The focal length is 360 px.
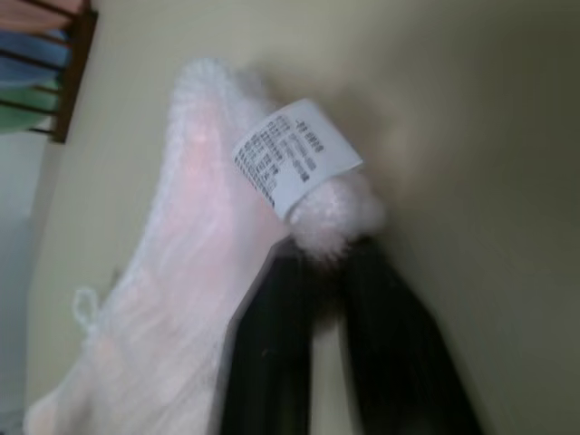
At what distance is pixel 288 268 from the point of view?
69mm

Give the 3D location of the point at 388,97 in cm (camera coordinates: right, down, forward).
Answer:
(2.4, -2.9, 8.5)

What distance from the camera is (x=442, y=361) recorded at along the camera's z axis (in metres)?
0.061

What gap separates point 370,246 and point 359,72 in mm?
45

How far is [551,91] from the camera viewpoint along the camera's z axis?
0.222 feet

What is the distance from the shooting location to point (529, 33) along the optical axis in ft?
0.233

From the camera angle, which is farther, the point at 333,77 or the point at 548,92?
the point at 333,77

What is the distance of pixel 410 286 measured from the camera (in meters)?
0.073

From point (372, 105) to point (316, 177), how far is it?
2.4cm

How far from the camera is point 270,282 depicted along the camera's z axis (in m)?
0.068

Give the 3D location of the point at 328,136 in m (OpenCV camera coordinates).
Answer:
(0.010, -0.019, 0.085)

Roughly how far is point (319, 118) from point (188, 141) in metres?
0.067

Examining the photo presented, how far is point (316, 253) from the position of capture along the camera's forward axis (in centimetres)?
7.6

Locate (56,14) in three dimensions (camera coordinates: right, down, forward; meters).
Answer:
(-0.243, -0.215, 0.376)

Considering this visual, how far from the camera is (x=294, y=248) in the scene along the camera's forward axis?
0.073m

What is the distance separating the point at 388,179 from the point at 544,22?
0.137 feet

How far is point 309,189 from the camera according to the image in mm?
79

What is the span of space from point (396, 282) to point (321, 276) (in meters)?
0.015

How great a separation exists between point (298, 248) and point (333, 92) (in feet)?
0.145
